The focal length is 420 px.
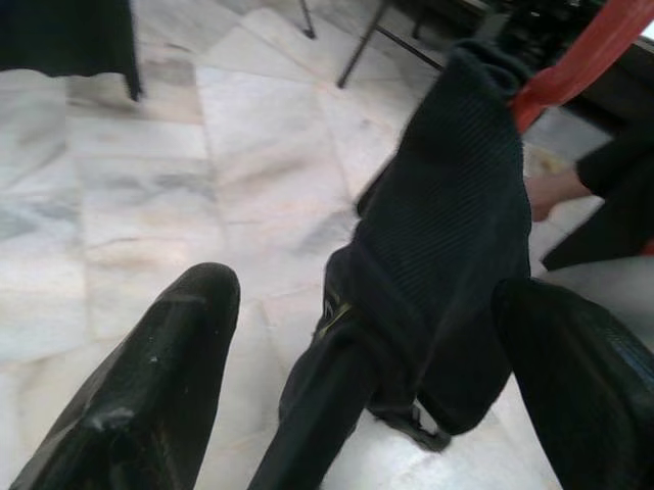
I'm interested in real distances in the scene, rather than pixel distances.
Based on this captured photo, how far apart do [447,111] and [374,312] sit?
0.059 metres

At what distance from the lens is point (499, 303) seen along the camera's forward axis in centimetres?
9.7

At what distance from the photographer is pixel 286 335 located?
82.3cm

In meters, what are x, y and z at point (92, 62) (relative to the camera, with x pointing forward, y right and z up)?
(0.861, -0.497, 0.383)

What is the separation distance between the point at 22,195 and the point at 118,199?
0.599 feet

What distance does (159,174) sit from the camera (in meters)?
0.931

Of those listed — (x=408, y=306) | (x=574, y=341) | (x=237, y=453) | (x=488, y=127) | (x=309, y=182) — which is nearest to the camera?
(x=574, y=341)

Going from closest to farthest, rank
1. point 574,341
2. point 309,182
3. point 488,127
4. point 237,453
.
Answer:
point 574,341
point 488,127
point 237,453
point 309,182

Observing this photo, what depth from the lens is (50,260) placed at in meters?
0.801

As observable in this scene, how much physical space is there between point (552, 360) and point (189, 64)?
123.6 centimetres

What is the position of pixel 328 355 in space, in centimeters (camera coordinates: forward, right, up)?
(12.7, -0.1, -3.4)

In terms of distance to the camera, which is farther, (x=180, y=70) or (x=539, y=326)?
(x=180, y=70)

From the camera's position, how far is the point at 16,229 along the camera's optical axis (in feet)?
2.683

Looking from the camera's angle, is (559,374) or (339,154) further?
(339,154)

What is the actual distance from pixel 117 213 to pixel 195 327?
909mm

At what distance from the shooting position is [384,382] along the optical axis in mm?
125

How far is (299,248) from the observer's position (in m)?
0.919

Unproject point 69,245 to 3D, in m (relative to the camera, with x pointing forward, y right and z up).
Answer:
(0.821, -0.518, 0.001)

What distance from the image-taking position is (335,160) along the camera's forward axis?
106.8cm

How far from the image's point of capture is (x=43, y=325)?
74.0cm

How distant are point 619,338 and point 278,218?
895mm
